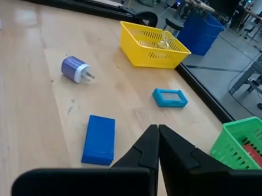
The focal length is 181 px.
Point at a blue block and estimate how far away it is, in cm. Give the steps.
Position in the image: (99, 140)
Edges: (85, 138), (114, 142)
Apparent span = sqrt((114 - 85)^2 + (142 - 138)^2) = 29 px
Physical span ≈ 3.5 cm
Distance from the camera = focal length * physical span / apparent span = 181 * 3.5 / 29 = 21.8 cm
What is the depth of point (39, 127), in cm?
21.6
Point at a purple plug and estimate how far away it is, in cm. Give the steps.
Position in the image: (75, 69)
Edges: (62, 61), (90, 78)
Apparent span = sqrt((90 - 62)^2 + (78 - 61)^2) = 33 px
Physical span ≈ 5.0 cm
Distance from the camera = focal length * physical span / apparent span = 181 * 5.0 / 33 = 27.4 cm
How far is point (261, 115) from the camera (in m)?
2.287
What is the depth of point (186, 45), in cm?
302.2
